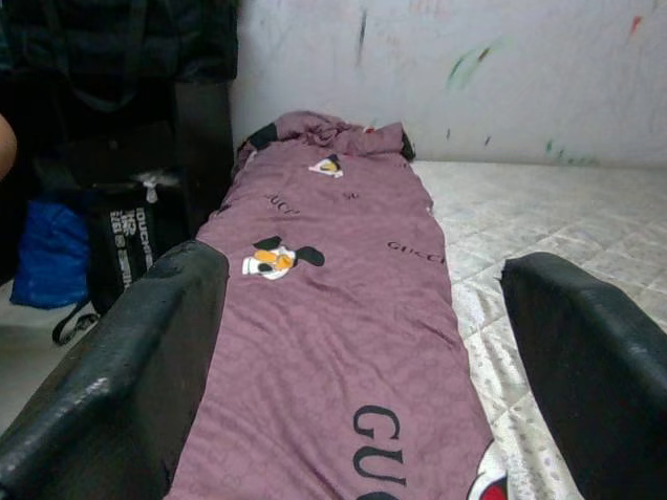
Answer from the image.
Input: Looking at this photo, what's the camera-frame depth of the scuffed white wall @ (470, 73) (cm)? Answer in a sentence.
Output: The distance from the camera to the scuffed white wall @ (470, 73) is 126.9 cm.
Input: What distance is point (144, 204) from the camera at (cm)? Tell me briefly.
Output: Point (144, 204) appears at a camera distance of 114.2 cm.
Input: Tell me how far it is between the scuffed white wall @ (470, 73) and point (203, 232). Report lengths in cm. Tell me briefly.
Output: Straight-line distance, the scuffed white wall @ (470, 73) to point (203, 232): 93.7 cm.
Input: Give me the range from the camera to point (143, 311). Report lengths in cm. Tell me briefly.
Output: The camera sees point (143, 311) at a depth of 6.6 cm.
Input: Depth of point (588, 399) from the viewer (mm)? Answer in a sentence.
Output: The estimated depth of point (588, 399) from the camera is 71 mm.
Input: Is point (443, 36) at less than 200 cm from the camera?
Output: yes
